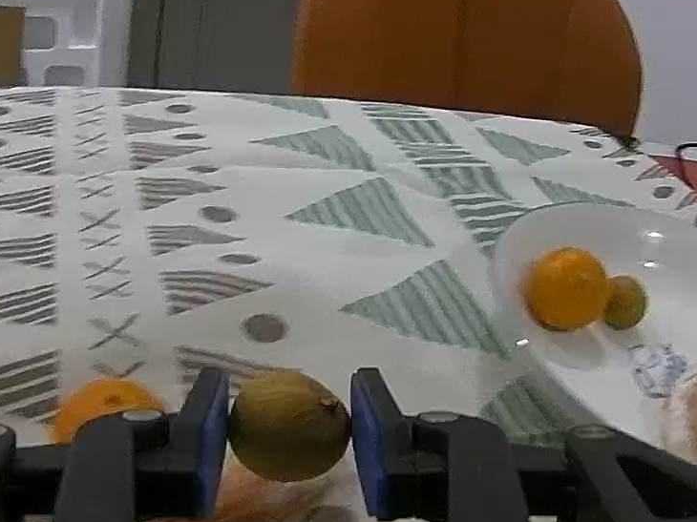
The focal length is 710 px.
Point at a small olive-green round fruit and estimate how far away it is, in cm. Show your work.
Pixel: (291, 425)
Opposite edges: (275, 481), (302, 374)
Span in pixels = √((302 − 275)² + (481 − 374)²) = 110 px
True span ≈ 2.2 cm
Distance = focal length × true span ÷ span in pixels = 710 × 2.2 ÷ 110 = 14.2 cm
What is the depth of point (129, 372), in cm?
26.1
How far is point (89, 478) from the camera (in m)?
0.081
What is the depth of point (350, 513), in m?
0.225
